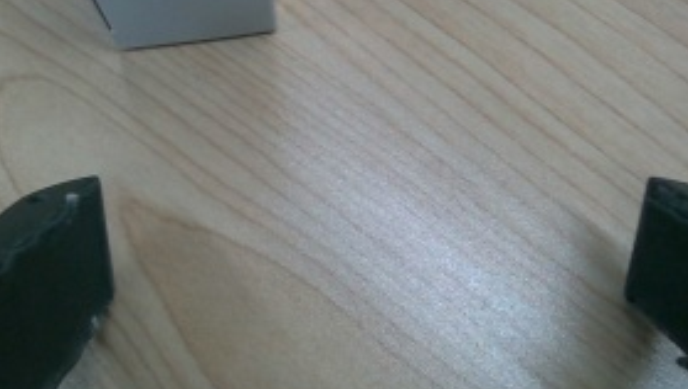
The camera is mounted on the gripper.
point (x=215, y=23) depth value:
113 mm
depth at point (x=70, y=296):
72 mm
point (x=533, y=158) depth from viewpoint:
111 mm
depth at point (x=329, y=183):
107 mm
